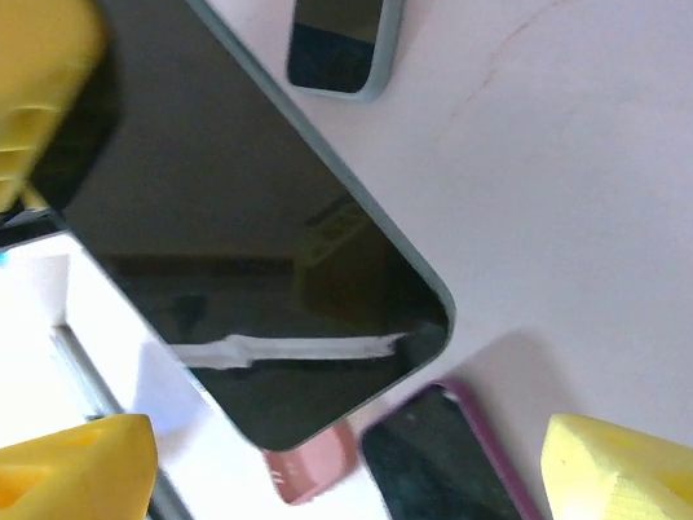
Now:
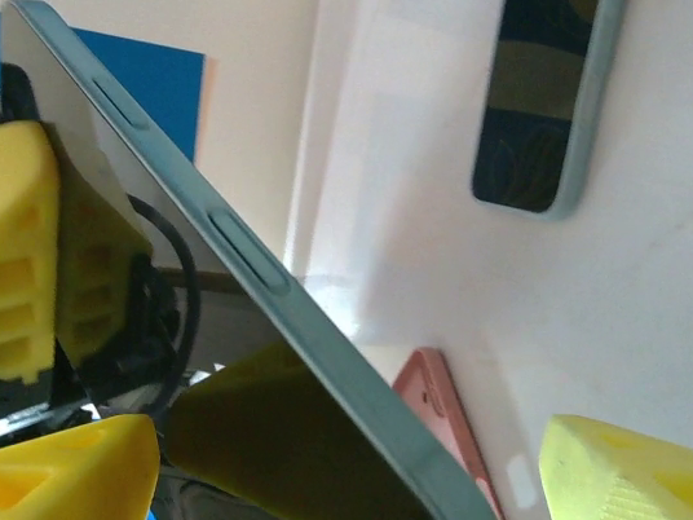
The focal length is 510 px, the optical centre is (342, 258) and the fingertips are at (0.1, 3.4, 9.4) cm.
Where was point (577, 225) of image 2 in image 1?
[387, 104]
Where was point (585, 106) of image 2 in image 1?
out of view
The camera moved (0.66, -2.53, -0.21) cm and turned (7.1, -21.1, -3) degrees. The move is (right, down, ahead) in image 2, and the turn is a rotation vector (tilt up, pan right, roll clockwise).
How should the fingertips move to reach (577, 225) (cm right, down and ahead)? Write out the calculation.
In image 1: (387, 104)
Lens distortion: small
Without the rotation = (387, 104) rotated by (-7.1, 21.1, 3) degrees = (595, 166)
Disparity in y = 166 − 225 = -59 px
Pixels from centre = 166 − 258 = -92 px
Depth = (focal length × move down − pixels from centre × move ahead) / disparity = (510 × (-2.53) − (-92) × (-0.21)) / (-59) = (-1290.3 − 19.32) / (-59) = -1309.62 / (-59) = 22.2 cm
Right of the camera = (x − centre x) × depth / focal length = (577 − 342) × 22.2 / 510 = 10.2 cm
Down from the camera = (y − centre y) × depth / focal length = (225 − 258) × 22.2 / 510 = -1.4 cm
From the fingertips = (right, down, depth) − fingertips = (10.2, -1.4, 22.2) − (0.1, 3.4, 9.4) = (10.1, -4.8, 12.8) cm
Between the fingers? no
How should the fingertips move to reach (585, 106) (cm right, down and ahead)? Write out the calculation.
In image 1: out of view, so can't triangulate
Depth ≈ 21.2 cm
Right of the camera = (x − centre x) × depth / focal length = (585 − 342) × 21.2 / 510 = 10.1 cm
Down from the camera = (y − centre y) × depth / focal length = (106 − 258) × 21.2 / 510 = -6.3 cm
From the fingertips = (right, down, depth) − fingertips = (10.1, -6.3, 21.2) − (0.1, 3.4, 9.4) = (10.0, -9.7, 11.8) cm
Between the fingers? no
